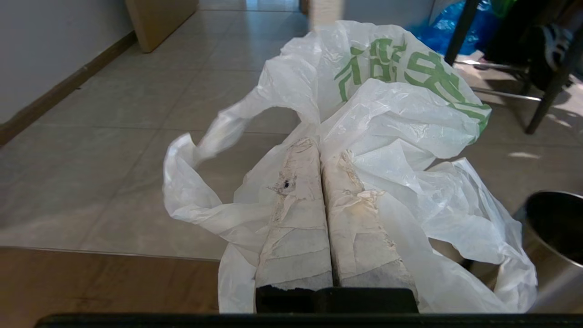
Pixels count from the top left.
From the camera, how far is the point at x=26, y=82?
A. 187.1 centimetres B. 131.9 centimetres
B
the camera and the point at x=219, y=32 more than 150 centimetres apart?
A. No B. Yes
B
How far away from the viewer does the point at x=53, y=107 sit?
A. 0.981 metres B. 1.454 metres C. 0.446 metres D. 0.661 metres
B
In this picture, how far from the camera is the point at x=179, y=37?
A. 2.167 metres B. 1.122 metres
A
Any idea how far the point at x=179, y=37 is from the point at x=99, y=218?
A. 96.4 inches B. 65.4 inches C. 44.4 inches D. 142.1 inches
B
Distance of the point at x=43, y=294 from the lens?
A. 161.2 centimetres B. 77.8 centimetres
B
